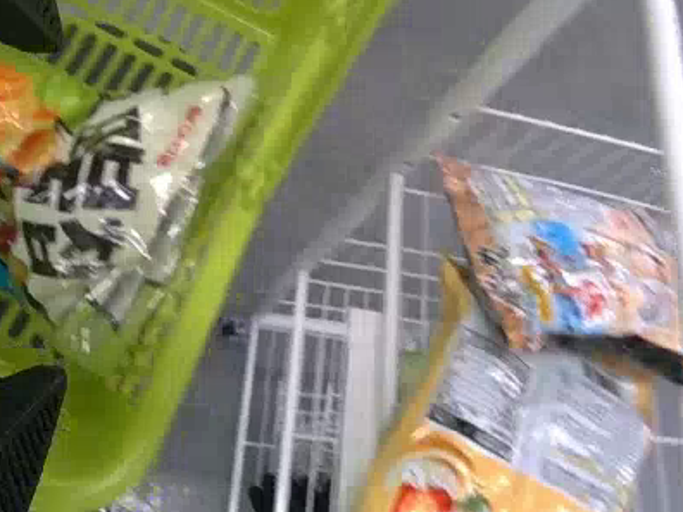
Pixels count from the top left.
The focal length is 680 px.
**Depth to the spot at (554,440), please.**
Around 16.7 inches.

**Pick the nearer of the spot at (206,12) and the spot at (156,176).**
The spot at (156,176), I think.

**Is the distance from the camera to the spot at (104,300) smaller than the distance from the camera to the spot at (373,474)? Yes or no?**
Yes.

